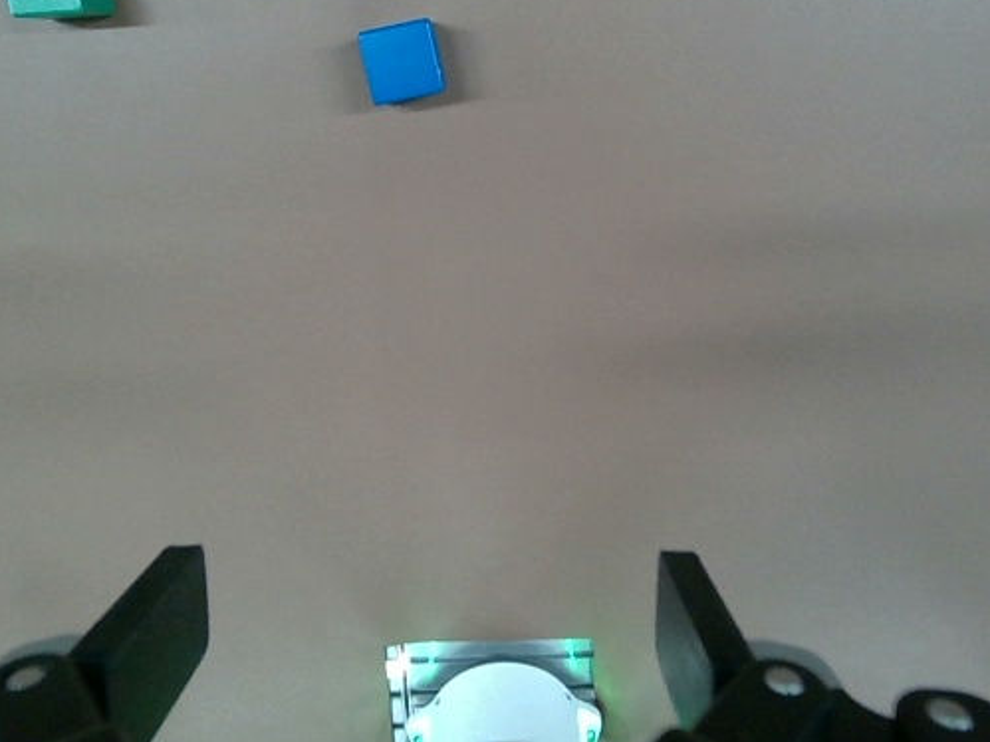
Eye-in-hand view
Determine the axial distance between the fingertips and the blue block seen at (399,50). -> approximately 380 millimetres
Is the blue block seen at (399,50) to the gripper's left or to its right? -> left
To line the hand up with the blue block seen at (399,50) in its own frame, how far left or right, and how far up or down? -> 47 millimetres left, 180 millimetres up
